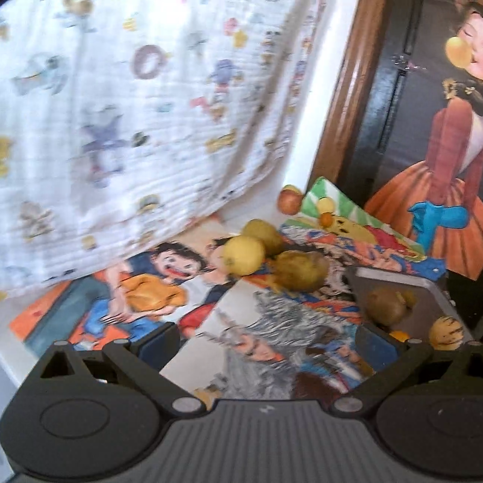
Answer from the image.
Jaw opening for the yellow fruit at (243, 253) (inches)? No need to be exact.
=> 2 in
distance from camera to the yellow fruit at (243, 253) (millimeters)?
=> 360 mm
